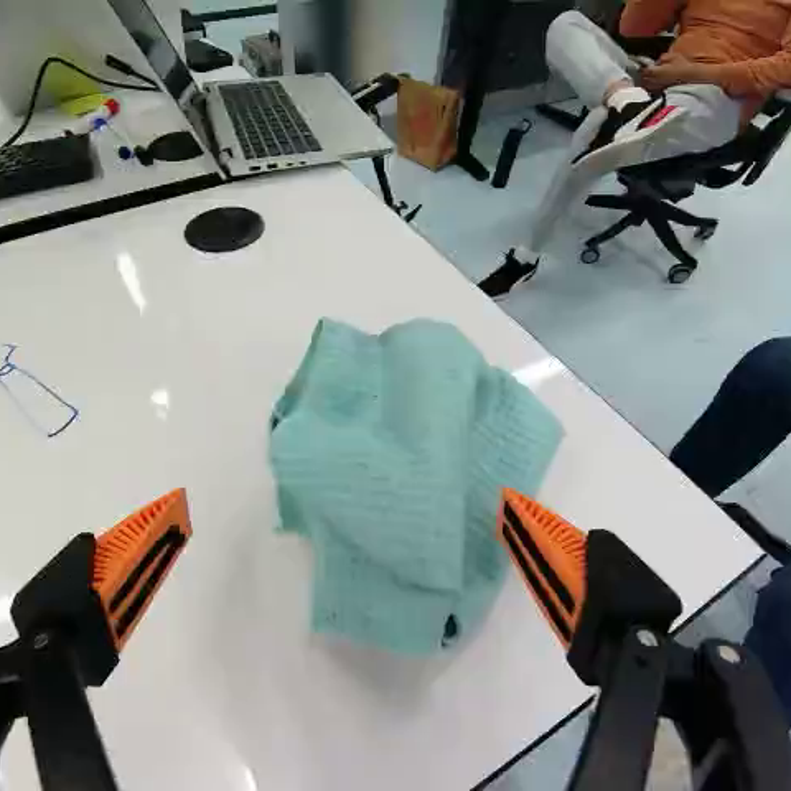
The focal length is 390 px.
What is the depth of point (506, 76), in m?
2.19
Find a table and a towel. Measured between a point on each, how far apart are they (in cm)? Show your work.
Table: pixel (630, 513), depth ≈ 25.8 cm
Towel: pixel (391, 470), depth ≈ 22.2 cm
Gap across the image ≈ 16.6 cm
Depth gap = 25.8 - 22.2 = 3.6 cm
Total distance = √(gap across the image² + depth gap²) = √(16.6² + 3.6²) = 17.0 cm
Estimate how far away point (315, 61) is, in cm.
193.3
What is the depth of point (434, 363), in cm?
26.5
